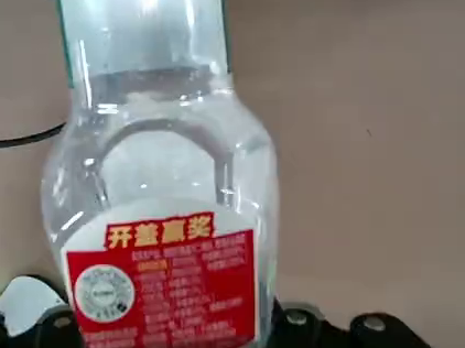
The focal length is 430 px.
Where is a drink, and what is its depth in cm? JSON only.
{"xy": [157, 191], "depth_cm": 9.6}
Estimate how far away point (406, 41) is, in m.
0.470
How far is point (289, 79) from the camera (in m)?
0.526
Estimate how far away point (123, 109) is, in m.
0.103
